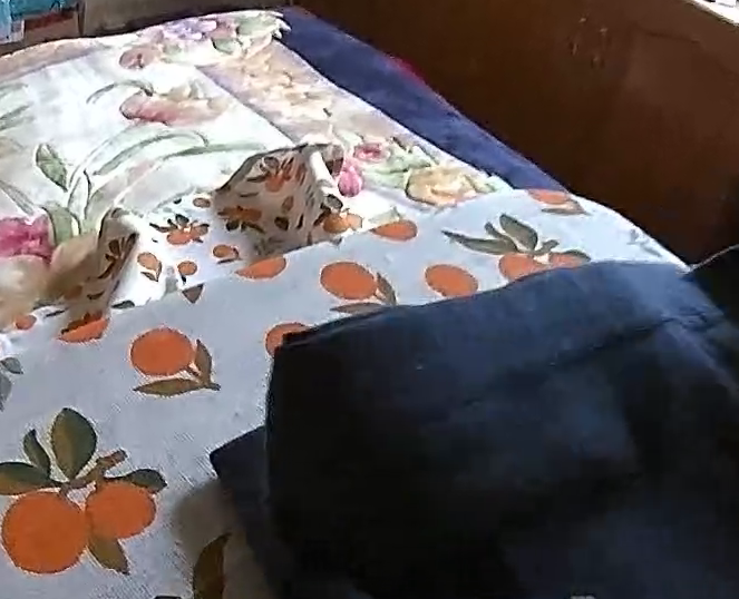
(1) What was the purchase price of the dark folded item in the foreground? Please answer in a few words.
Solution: The photo cannot show this.
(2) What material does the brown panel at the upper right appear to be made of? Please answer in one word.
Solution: Wood
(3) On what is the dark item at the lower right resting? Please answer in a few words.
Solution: On the orange-patterned white fabric.
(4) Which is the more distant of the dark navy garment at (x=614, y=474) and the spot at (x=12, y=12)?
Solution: The spot at (x=12, y=12)
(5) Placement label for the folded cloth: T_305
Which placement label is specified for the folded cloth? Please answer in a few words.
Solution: T_305
